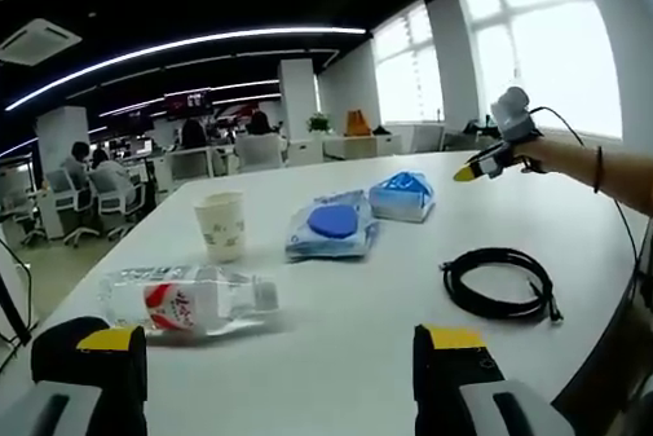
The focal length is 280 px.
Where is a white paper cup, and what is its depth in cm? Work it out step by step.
Location: (220, 216)
Edge pixels: (200, 228), (243, 226)
Apparent size = sqrt((243 - 200)^2 + (228 - 226)^2) = 43 px
Actual size: about 5.7 cm
Depth = focal length * actual size / apparent size = 280 * 5.7 / 43 = 37.1 cm
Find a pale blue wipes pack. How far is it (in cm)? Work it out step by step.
Location: (338, 225)
Edge pixels: (290, 227), (376, 222)
Apparent size = sqrt((376 - 290)^2 + (227 - 222)^2) = 86 px
Actual size: about 13.4 cm
Depth = focal length * actual size / apparent size = 280 * 13.4 / 86 = 43.6 cm
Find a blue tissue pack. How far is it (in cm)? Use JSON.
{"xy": [404, 197], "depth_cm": 44.3}
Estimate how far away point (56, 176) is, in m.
2.602
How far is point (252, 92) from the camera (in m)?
5.277
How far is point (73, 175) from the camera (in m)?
2.600
